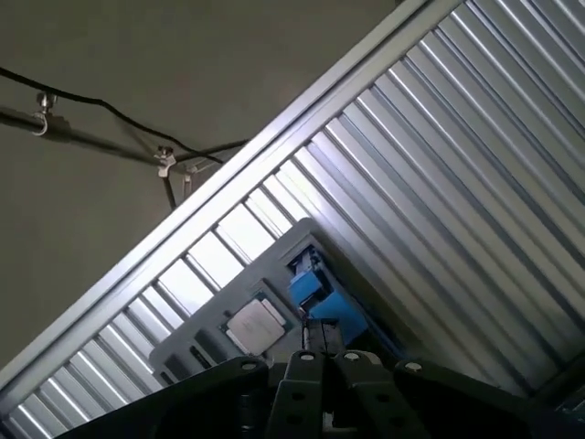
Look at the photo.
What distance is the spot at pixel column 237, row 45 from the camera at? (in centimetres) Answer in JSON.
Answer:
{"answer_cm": 108.1}
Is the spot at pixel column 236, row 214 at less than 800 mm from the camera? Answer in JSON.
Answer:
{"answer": true}
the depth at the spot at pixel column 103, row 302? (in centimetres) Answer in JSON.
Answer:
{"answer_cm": 34.7}
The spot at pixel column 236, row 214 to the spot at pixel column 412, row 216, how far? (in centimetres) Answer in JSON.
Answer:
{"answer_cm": 16.6}
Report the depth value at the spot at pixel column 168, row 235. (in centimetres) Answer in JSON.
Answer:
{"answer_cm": 34.3}
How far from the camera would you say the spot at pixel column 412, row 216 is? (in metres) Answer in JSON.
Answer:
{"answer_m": 0.341}
